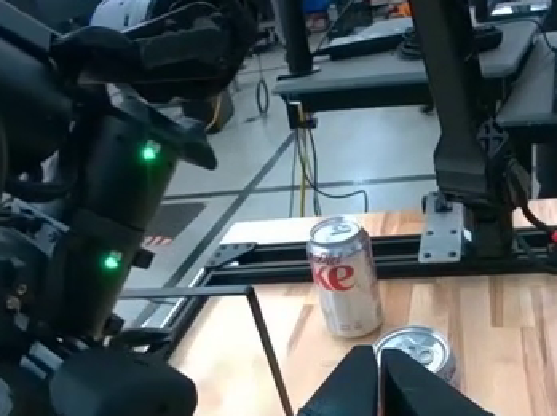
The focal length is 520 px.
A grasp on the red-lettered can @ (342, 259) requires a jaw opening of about 0.06 m.
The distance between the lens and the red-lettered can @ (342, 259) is 0.51 m.
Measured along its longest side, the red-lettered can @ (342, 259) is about 0.13 m.
